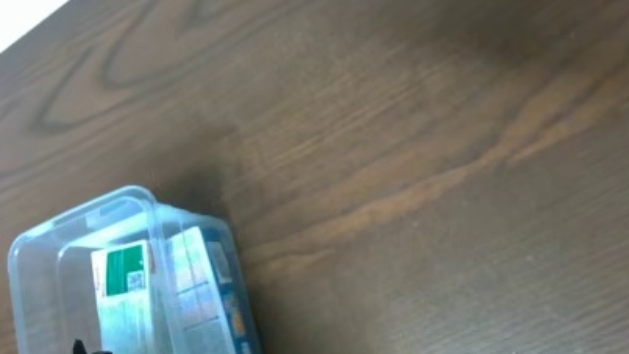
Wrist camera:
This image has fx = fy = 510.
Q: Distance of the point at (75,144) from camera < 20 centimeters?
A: no
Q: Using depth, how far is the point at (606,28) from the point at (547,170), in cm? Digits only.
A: 10.0
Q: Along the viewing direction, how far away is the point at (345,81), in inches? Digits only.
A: 15.5
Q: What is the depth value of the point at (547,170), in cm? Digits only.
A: 31.8
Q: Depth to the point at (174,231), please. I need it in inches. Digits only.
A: 15.3
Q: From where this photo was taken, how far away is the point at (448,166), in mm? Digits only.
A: 347
